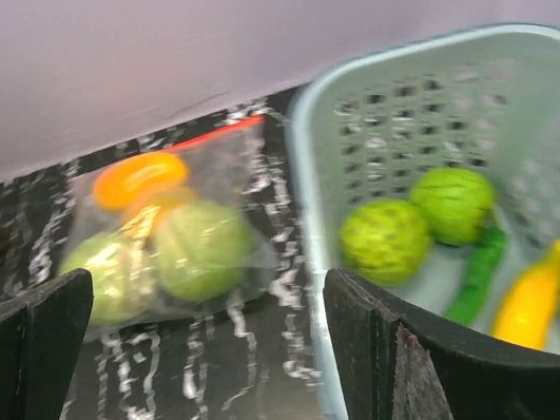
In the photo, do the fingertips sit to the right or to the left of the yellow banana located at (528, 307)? Left
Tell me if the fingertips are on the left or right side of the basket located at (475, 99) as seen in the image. Left
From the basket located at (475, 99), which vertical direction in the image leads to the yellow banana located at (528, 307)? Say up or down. Down
